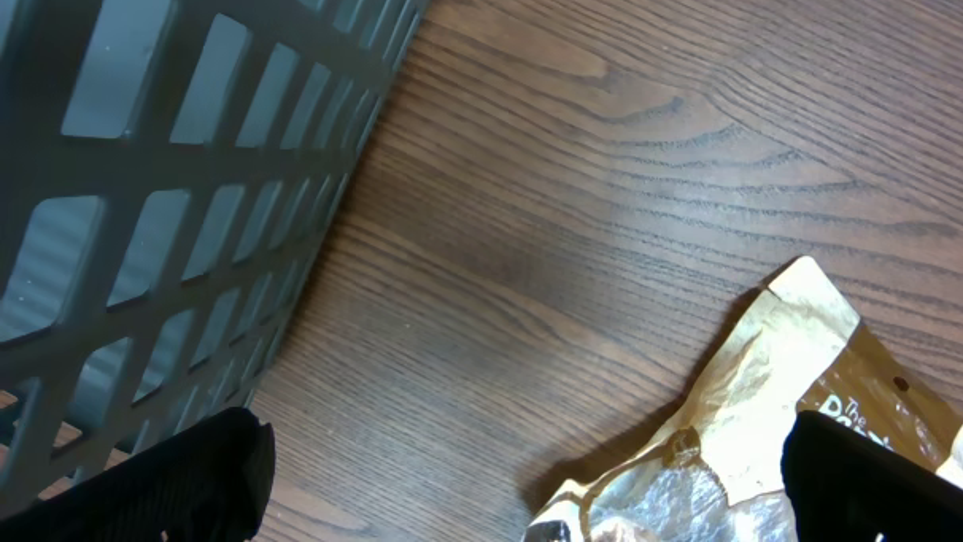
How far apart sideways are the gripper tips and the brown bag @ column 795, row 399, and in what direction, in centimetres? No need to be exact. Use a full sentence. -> The left/right gap between the gripper fingers and the brown bag @ column 795, row 399 measures 13 cm to the right.
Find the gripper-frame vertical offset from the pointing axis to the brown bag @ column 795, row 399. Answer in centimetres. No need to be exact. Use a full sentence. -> The TCP, moving up or down in the tool frame to center on the brown bag @ column 795, row 399, needs to go 9 cm down.
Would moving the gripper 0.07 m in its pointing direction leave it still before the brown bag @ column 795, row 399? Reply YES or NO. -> YES
